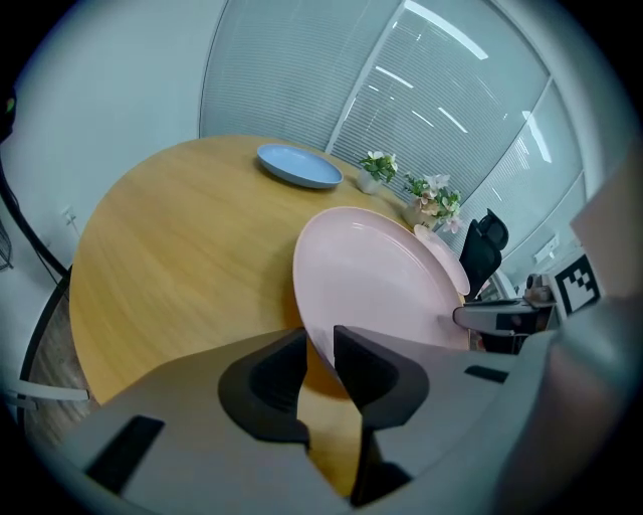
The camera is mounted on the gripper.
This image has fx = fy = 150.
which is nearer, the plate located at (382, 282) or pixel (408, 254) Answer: plate located at (382, 282)
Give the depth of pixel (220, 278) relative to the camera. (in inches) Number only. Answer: 6.0
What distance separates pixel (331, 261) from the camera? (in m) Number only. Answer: 0.163
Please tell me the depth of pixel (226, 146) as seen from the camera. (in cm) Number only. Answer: 36.5
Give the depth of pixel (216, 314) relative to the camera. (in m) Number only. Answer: 0.130
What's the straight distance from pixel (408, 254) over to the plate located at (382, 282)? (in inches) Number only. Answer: 3.0
